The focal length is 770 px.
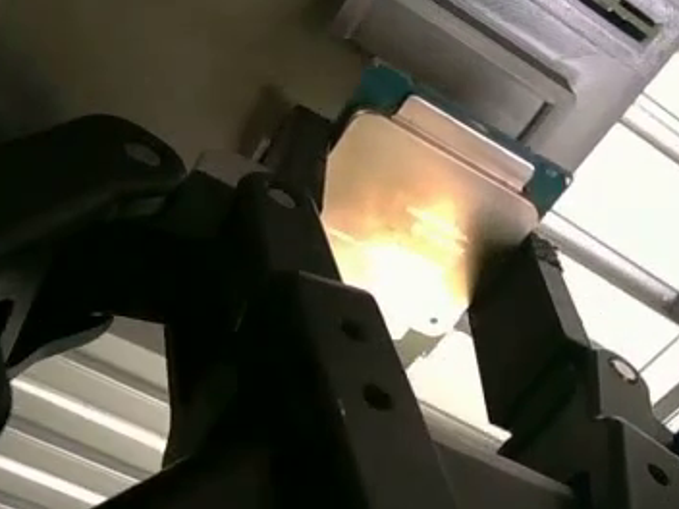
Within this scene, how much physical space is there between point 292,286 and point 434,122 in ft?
0.177

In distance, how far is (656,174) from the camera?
0.203 metres

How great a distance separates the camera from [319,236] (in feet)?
0.360

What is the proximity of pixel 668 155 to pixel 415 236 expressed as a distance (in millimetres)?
98

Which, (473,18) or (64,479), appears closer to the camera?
(473,18)

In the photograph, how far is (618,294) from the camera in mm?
225

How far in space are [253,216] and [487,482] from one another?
0.048 metres

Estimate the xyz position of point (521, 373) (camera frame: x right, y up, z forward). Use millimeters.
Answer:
(32, -21, 132)

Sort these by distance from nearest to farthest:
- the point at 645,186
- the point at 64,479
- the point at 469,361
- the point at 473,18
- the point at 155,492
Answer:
the point at 155,492 → the point at 473,18 → the point at 645,186 → the point at 469,361 → the point at 64,479

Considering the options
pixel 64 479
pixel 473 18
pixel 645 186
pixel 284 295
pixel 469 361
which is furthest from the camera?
pixel 64 479

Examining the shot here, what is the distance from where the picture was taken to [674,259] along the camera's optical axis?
0.218 m

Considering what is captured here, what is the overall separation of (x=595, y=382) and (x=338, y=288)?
0.044 meters

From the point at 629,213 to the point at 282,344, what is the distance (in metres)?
0.154

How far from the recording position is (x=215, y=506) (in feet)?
0.234

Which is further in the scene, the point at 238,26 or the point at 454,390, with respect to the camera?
the point at 454,390

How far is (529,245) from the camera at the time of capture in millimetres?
144

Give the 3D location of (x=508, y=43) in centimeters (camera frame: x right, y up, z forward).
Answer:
(3.9, 4.9, 17.4)

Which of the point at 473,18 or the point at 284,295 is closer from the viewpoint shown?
the point at 284,295

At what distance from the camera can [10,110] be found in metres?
0.194

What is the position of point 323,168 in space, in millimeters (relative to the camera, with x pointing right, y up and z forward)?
(-3, 15, 131)

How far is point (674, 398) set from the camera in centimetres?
24.7

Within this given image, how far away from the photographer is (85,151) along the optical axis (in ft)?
0.336
